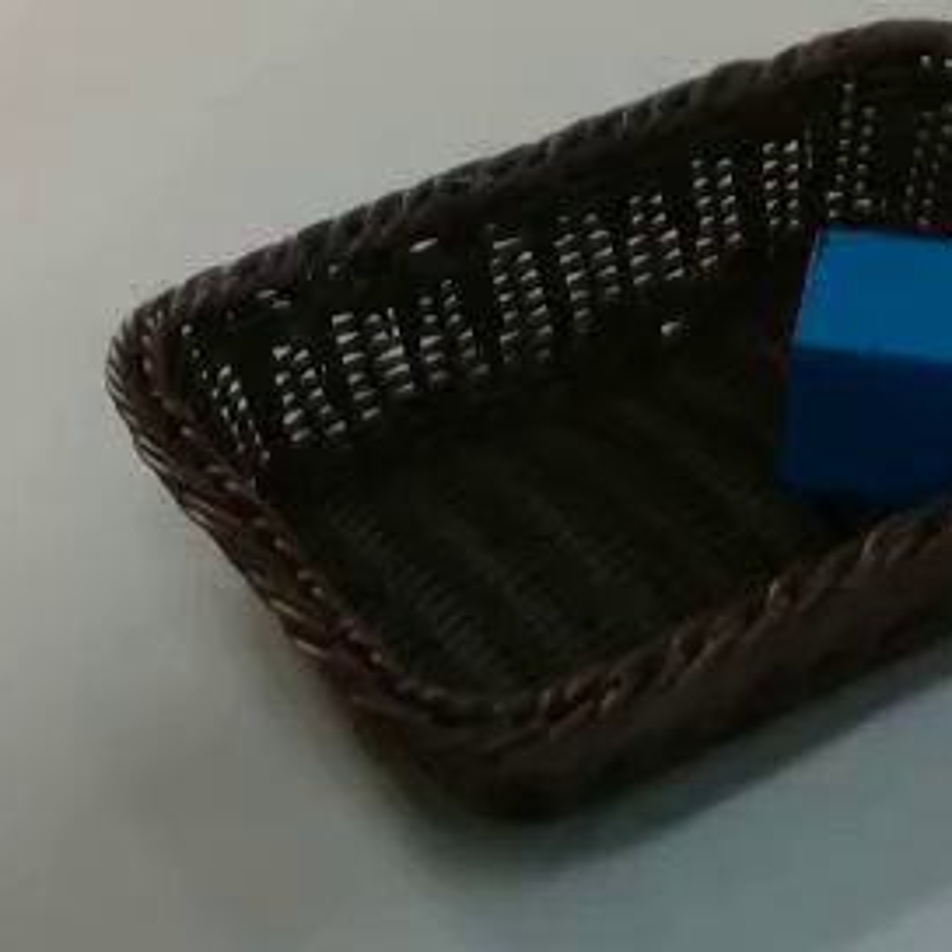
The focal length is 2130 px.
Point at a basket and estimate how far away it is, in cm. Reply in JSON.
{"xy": [467, 414], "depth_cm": 61.4}
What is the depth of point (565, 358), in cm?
62.5
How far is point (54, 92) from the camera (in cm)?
76.6
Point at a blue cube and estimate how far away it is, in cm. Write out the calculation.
Location: (904, 316)
Edges: (875, 506), (911, 239)
Apparent span = sqrt((911 - 875)**2 + (506 - 239)**2) = 269 px
Real span ~ 7.0 cm
Depth = focal length * real span / apparent span = 2130 * 7.0 / 269 = 55.4 cm
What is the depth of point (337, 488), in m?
0.597
